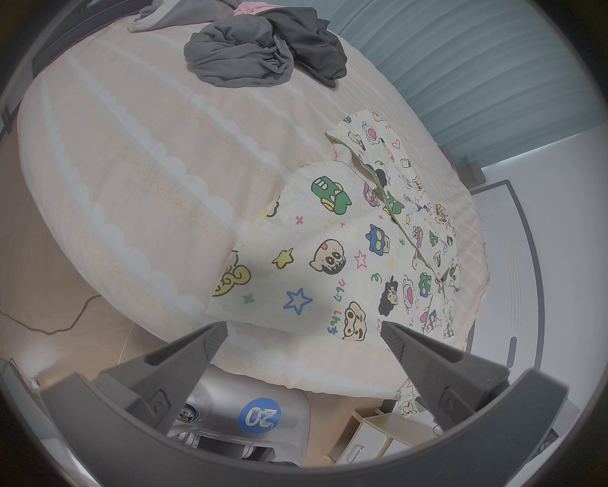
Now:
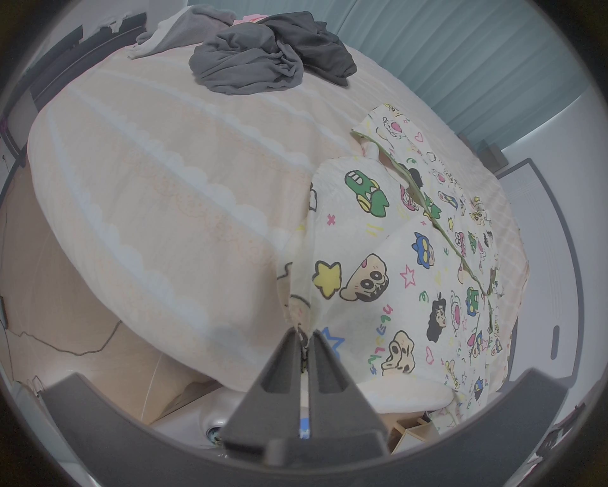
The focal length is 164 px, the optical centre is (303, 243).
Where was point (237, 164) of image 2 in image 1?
[213, 158]
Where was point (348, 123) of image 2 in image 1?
[325, 126]
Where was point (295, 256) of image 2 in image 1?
[255, 243]
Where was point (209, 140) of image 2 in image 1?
[191, 132]
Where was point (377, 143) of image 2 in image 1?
[348, 146]
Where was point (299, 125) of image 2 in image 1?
[277, 125]
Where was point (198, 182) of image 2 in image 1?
[177, 172]
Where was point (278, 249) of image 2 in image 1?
[240, 237]
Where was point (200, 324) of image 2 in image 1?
[170, 295]
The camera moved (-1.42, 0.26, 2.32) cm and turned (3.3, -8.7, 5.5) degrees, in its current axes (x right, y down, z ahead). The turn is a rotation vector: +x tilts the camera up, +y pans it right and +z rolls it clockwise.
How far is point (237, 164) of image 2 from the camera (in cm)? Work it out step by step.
In image 1: (213, 158)
Lens distortion: too large to triangulate
Depth by eye ≈ 12.6 cm
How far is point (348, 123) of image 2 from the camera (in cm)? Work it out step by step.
In image 1: (325, 126)
Lens distortion: too large to triangulate
Depth by eye ≈ 20.3 cm
